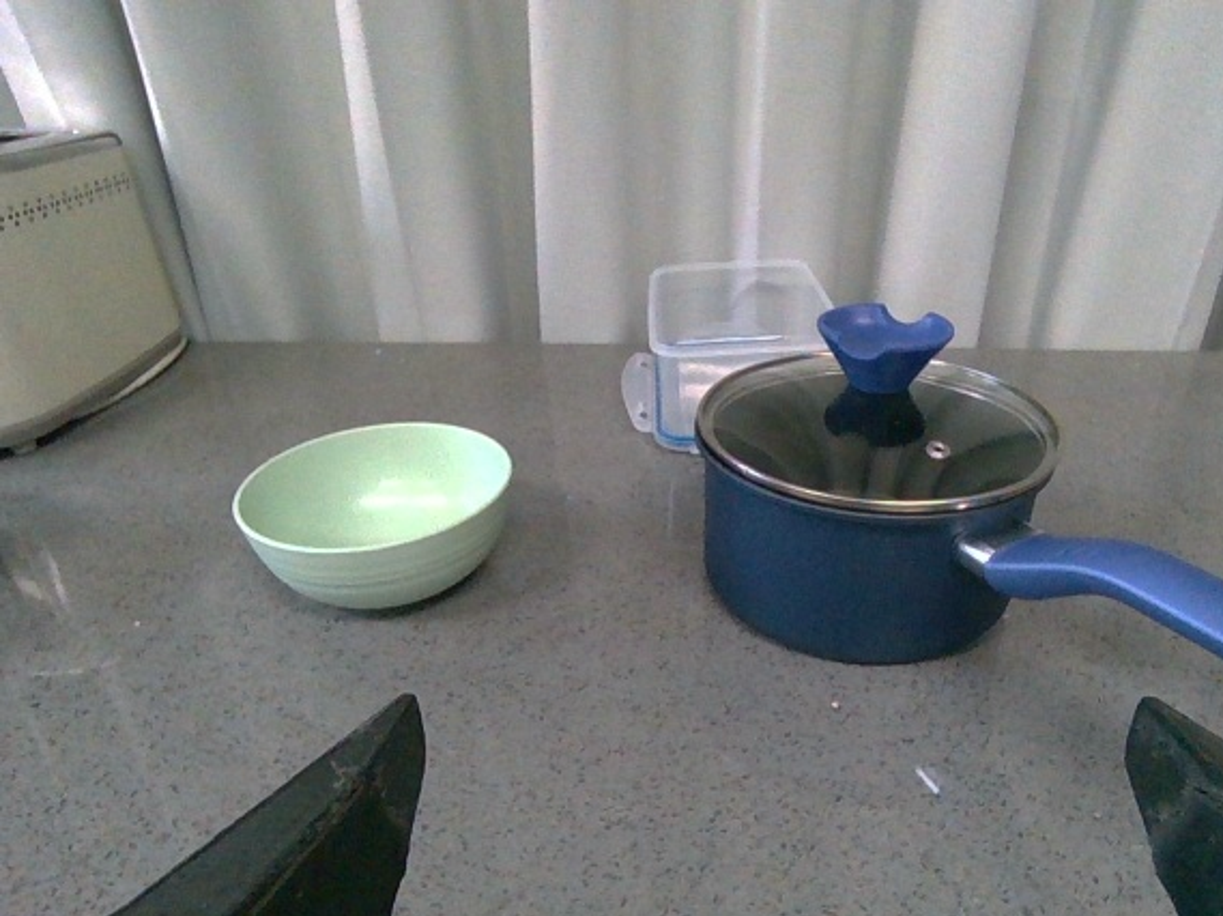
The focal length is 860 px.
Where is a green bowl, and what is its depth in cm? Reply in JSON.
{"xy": [377, 514], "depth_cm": 48.7}
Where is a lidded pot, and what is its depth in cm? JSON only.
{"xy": [871, 527], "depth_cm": 34.9}
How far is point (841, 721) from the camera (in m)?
0.364
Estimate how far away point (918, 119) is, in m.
0.670
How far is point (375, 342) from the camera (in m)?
0.785
